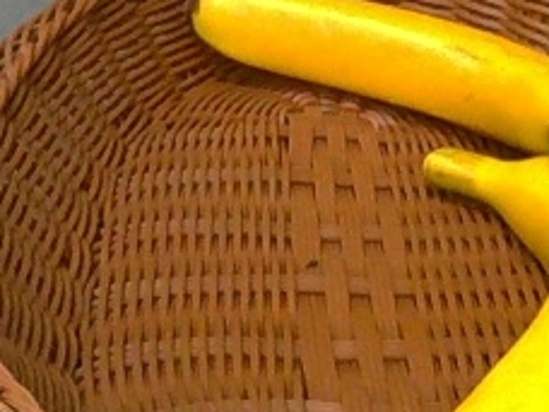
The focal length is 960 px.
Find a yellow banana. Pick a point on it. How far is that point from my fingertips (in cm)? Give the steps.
Where the fingertips would meet: at (290, 314), depth ~ 10.0 cm
Yellow banana: at (458, 73), depth ~ 37.2 cm
Ahead = object depth - fingertip depth = 37.2 - 10.0 = 27.2 cm
Right of the fingertips ~ 8.6 cm
Down from the fingertips ~ -3.2 cm
Total distance = sqrt(ahead**2 + right**2 + down**2) = sqrt(27.2**2 + 8.6**2 + (-3.2)**2) = 28.7 cm
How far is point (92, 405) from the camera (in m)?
0.274
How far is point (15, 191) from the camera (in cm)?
31.6
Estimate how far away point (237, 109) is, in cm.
41.4
